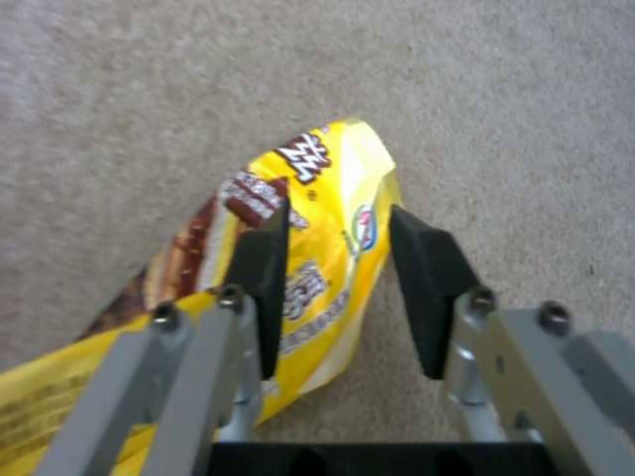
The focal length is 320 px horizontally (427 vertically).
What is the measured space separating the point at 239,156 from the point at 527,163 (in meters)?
0.194

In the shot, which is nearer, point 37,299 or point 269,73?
point 37,299

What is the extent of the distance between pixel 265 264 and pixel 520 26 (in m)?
0.295

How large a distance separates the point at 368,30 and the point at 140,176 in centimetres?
16.8

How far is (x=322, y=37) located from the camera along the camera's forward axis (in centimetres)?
21.8

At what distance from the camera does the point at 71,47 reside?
0.174m

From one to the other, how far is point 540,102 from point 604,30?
9.9 cm

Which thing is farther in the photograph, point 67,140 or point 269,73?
point 269,73

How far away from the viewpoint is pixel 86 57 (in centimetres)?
17.5

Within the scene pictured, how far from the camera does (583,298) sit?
19.2cm

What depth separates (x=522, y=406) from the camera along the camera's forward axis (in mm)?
66

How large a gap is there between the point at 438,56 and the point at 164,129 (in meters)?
0.193

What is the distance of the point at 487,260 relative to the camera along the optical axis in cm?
19.0

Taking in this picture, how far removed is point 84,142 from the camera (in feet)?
0.524

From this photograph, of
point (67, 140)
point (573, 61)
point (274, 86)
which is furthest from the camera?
point (573, 61)

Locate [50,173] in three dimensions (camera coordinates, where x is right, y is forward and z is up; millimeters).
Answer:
(-127, 151, 23)

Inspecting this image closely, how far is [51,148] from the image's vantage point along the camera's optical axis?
0.155m

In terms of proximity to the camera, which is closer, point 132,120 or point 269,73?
point 132,120

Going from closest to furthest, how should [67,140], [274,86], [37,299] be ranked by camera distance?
[37,299], [67,140], [274,86]

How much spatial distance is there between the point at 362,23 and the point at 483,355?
205mm

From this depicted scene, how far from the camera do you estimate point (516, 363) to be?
0.069 m

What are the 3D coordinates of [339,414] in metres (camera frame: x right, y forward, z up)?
(0.010, 0.146, -0.060)

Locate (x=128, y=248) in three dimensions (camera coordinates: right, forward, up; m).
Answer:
(-0.088, 0.149, -0.004)
